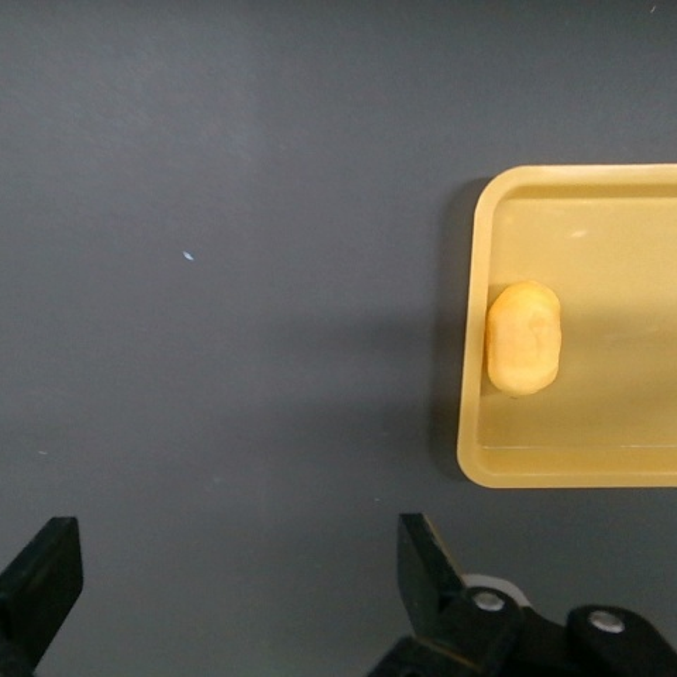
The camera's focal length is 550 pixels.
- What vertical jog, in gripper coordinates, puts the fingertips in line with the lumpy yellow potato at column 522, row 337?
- up 1.8 inches
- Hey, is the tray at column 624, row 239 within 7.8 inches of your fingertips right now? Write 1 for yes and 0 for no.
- 0
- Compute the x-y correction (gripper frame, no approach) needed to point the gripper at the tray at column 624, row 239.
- right 11.3 inches; up 4.8 inches
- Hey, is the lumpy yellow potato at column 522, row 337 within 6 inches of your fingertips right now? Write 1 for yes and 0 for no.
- 0
